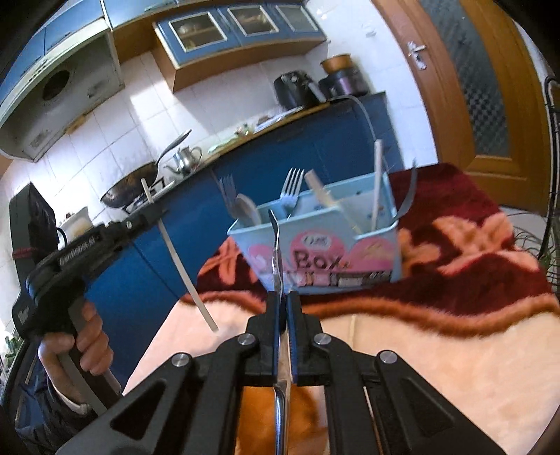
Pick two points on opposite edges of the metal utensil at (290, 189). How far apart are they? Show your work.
Physical size: about 5.6 cm
Opposite edges: (285, 211), (296, 169)
Apparent size = sqrt((296 - 285)^2 + (211 - 169)^2) = 43 px
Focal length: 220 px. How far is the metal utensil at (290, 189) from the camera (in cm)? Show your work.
Distance = focal length * physical size / apparent size = 220 * 5.6 / 43 = 28.7 cm
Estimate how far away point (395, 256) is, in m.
0.201
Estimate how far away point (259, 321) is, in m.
0.096
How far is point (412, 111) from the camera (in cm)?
99.4
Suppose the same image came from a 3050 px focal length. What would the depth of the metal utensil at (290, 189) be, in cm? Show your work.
Distance = focal length * physical size / apparent size = 3050 * 5.6 / 43 = 397.2 cm
